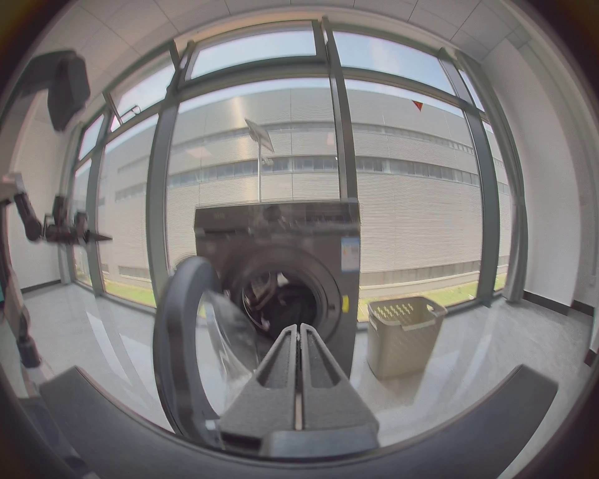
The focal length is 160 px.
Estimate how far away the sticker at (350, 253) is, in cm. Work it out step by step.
Actual span ≈ 11.6 cm
Endpoints: (350, 237), (350, 271)
Span in the image = 271 - 237 = 34 px
Distance = focal length × actual span / span in the image = 160 × 11.6 / 34 = 54.6 cm
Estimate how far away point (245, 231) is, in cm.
51.4
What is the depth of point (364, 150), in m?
0.977
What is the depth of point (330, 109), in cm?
102.6
